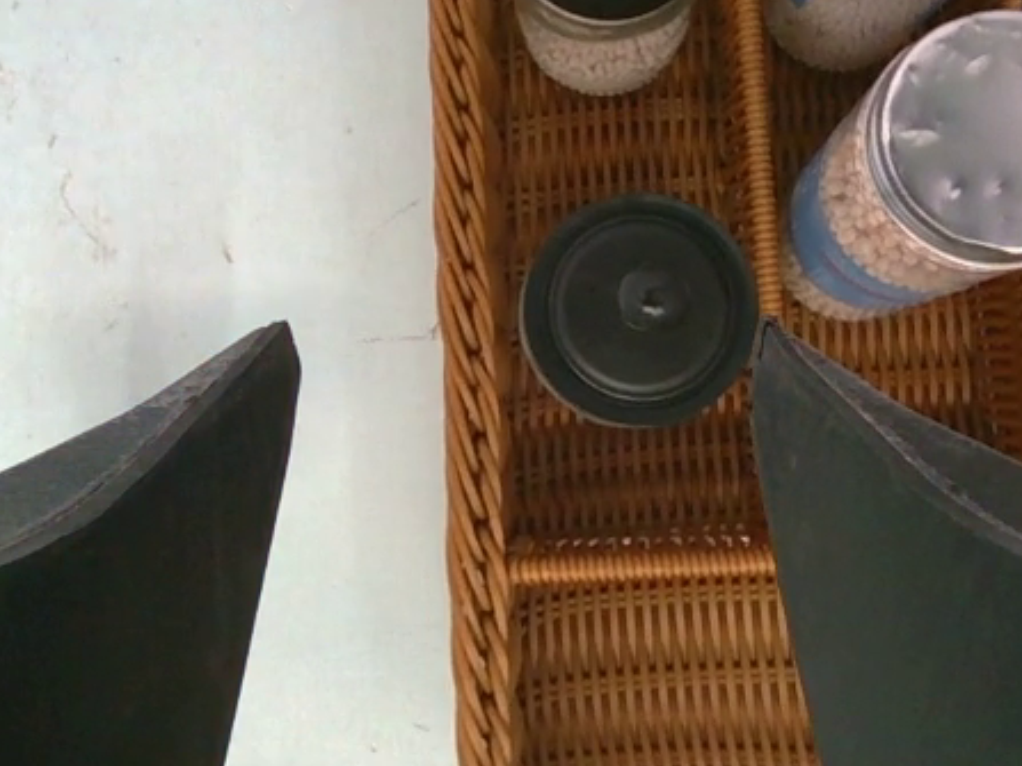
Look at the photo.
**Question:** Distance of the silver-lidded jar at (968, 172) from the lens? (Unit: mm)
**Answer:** It's about 217 millimetres away.

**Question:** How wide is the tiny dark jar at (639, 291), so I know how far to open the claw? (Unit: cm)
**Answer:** Probably around 6.1 centimetres.

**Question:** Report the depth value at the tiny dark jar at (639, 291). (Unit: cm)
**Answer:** 25.6 centimetres from the camera.

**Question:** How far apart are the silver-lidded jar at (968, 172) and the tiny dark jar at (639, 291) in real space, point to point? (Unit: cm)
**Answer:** Somewhere around 8.4 centimetres.

